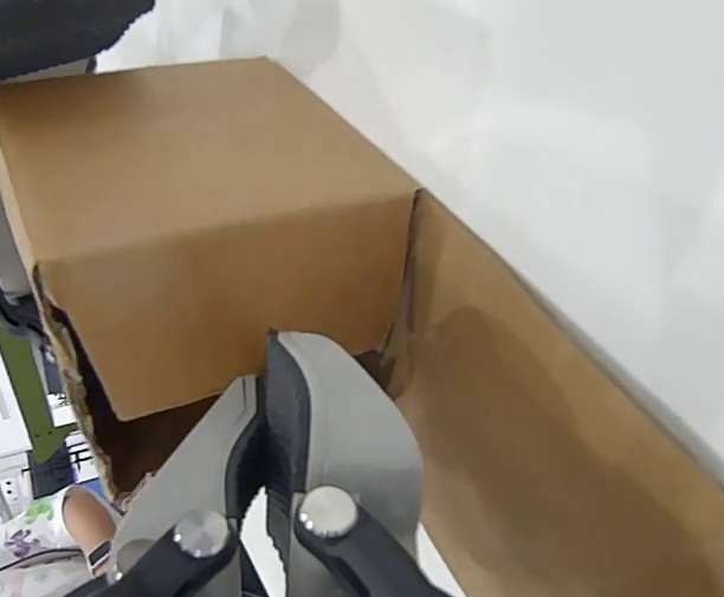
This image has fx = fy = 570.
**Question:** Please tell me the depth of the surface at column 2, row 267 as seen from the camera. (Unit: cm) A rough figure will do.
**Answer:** 17 centimeters

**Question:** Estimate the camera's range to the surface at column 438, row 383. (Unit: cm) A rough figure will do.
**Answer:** 13 centimeters

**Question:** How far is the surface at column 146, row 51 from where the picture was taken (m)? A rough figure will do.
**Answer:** 0.28 meters

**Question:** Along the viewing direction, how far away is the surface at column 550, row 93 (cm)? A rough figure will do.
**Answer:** 9 centimeters

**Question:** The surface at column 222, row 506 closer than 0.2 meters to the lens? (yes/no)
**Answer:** yes

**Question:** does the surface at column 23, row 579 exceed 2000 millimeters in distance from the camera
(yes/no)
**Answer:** no

